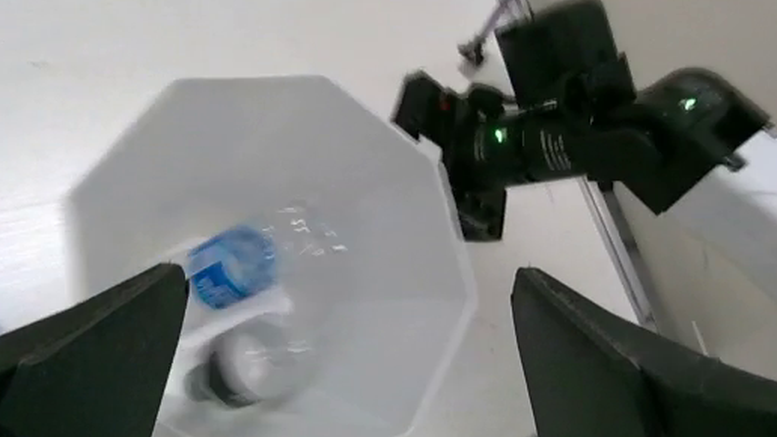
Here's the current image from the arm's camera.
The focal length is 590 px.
Query: Tool tip moves 7.4 cm along its heading. Still short of the blue-labelled bottle @ (231, 267) afterwards? Write 1 for yes and 0 for no.
Result: 1
Query: Is the blue-labelled bottle @ (231, 267) further left than the gripper is? Write 1 for yes and 0 for no.
Result: 1
